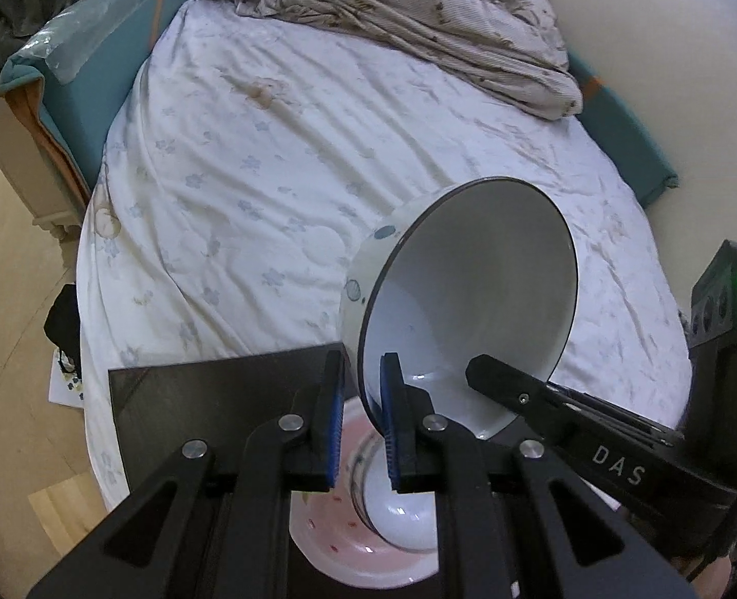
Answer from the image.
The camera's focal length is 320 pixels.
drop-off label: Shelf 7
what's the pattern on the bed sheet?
scattered faded flowers
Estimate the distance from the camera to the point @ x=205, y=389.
26.0 cm
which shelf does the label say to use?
Shelf 7
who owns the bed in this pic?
can't tell from a photo
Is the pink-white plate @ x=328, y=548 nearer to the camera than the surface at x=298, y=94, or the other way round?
the pink-white plate @ x=328, y=548
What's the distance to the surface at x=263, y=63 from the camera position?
45.7 cm
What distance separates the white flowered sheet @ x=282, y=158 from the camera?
38.0 cm
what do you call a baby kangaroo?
a joey
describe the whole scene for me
A gripper holds a tilted enamel bowl over a bed with a pale patterned sheet. Below it, a pink and white dish and another bowl sit on a dark flat surface. A rumpled cover is bunched at the far end, and part of the floor shows on the left.
